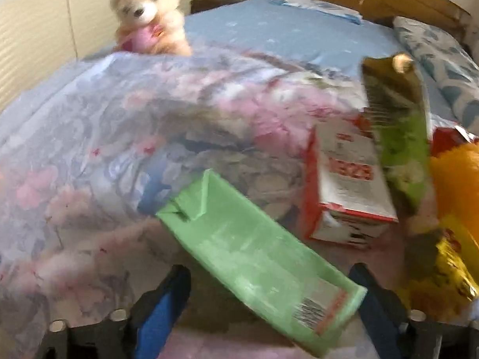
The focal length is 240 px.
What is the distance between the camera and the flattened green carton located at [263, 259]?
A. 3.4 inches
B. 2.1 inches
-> A. 3.4 inches
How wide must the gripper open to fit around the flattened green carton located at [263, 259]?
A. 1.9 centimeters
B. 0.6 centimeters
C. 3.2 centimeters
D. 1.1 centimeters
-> C. 3.2 centimeters
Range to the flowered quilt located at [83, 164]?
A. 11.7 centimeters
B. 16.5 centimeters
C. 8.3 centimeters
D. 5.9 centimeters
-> B. 16.5 centimeters
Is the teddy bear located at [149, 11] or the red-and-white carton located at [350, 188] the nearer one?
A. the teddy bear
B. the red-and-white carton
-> B. the red-and-white carton
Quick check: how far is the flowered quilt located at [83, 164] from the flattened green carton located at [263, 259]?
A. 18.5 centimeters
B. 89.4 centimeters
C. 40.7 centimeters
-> A. 18.5 centimeters
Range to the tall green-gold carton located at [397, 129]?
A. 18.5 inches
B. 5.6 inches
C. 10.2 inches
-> B. 5.6 inches
